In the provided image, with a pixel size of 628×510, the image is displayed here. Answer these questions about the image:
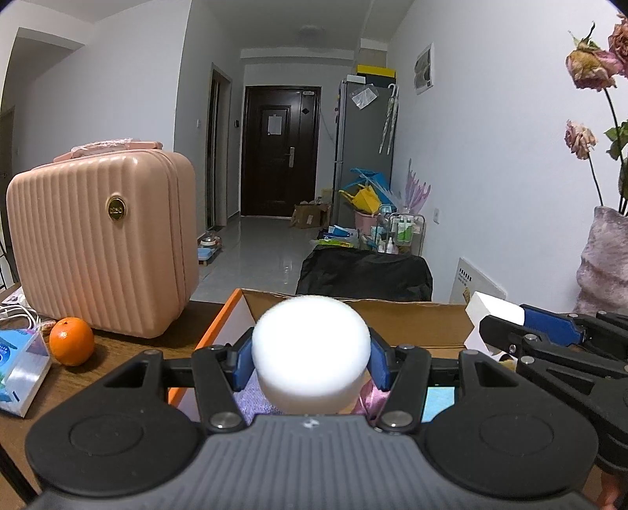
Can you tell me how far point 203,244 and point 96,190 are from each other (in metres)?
2.68

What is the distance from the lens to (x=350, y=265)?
1.13 metres

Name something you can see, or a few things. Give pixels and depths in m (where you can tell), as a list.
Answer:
- tissue pack (20, 373)
- brown table (130, 353)
- black bag (365, 275): 1.111 m
- white round foam cylinder (311, 349): 0.122 m
- open cardboard box (412, 318): 0.353 m
- pink ribbed suitcase (102, 235): 0.272 m

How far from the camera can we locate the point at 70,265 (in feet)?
0.93

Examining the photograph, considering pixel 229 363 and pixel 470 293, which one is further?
pixel 470 293

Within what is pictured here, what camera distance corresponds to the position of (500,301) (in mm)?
171

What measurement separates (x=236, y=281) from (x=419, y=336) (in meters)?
2.13

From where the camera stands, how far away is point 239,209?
4.71 m

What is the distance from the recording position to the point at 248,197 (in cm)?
461.9

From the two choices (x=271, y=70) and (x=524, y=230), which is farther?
(x=271, y=70)

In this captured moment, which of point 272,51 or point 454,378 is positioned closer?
point 454,378

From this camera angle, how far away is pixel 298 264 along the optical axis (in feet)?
9.16

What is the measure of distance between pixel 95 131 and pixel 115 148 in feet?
9.33

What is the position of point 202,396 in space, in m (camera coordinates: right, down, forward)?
(-0.030, 0.036, 0.070)

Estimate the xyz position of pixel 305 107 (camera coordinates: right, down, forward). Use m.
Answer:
(-0.107, -2.406, 4.110)

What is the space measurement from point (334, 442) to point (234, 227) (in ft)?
13.28

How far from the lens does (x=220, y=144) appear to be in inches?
137.02

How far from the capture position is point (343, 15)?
240.6cm
